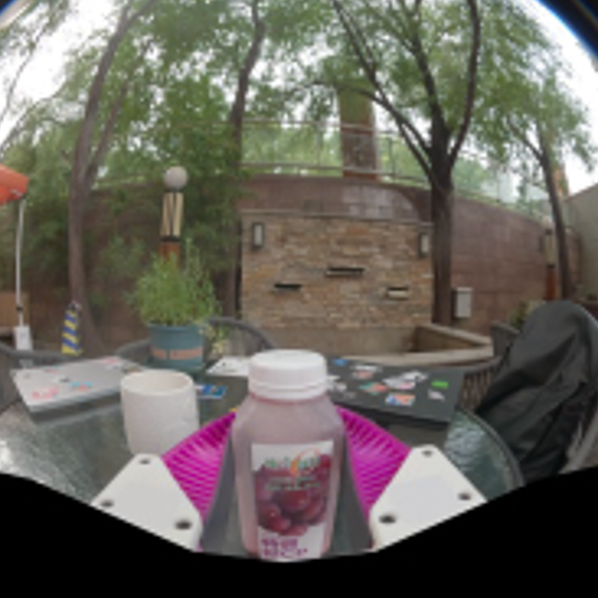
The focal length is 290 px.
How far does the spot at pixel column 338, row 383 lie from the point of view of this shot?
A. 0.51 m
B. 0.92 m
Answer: A. 0.51 m
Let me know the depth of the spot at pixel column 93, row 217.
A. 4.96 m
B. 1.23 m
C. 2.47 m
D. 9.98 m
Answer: C. 2.47 m
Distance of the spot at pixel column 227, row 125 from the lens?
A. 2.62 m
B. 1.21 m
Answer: A. 2.62 m
